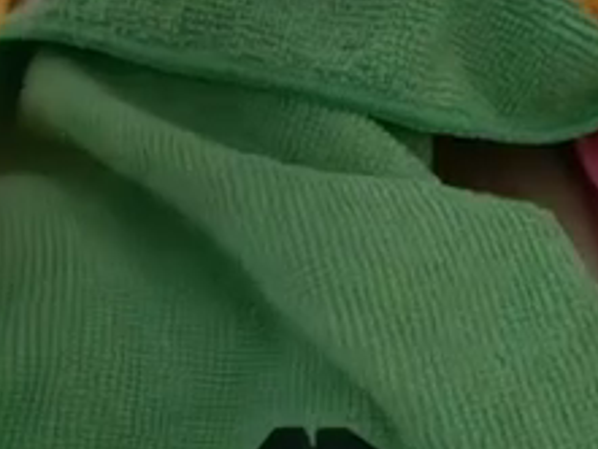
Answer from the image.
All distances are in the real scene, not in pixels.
Prompt: I want to know how far point [109, 415] is from point [461, 33].
Response: 11.1 cm

Prompt: distance from camera to point [353, 104]?
Response: 19.5 cm

Prompt: Point [461, 33] or point [377, 298], which one's closer?
Response: point [377, 298]

Prompt: Depth of point [412, 36] minus depth of point [109, 415]?
Response: 3.7 cm

Prompt: Range to point [420, 366]?
Response: 15.6 cm

Prompt: Estimate depth: point [228, 71].
Response: 19.8 cm

Prompt: Any idea how far point [228, 71] is from point [420, 366]?
Response: 8.1 cm

